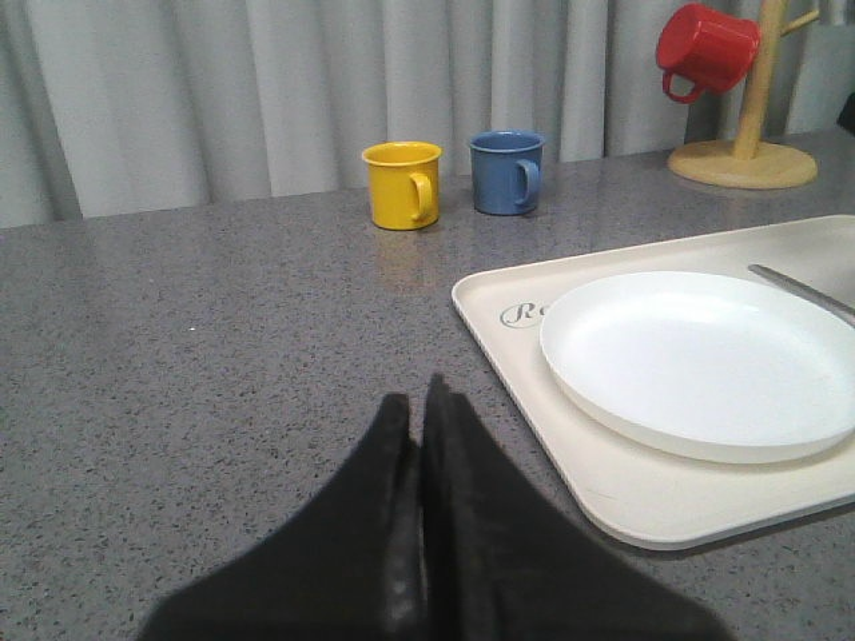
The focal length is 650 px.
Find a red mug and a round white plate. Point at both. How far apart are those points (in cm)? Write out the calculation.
Red mug: at (708, 46), depth ≈ 63.8 cm
Round white plate: at (702, 366), depth ≈ 40.2 cm
Offset across the image ≈ 30.1 cm
Depth offset = 63.8 - 40.2 = 23.6 cm
Distance = √(offset across the image² + depth offset²) = √(30.1² + 23.6²) = 38.2 cm
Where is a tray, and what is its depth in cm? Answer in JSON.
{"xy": [648, 497], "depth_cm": 31.2}
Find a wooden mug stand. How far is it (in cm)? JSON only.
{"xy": [750, 163], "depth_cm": 72.6}
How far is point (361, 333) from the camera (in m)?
0.463
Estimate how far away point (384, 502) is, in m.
0.080
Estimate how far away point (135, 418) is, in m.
0.389
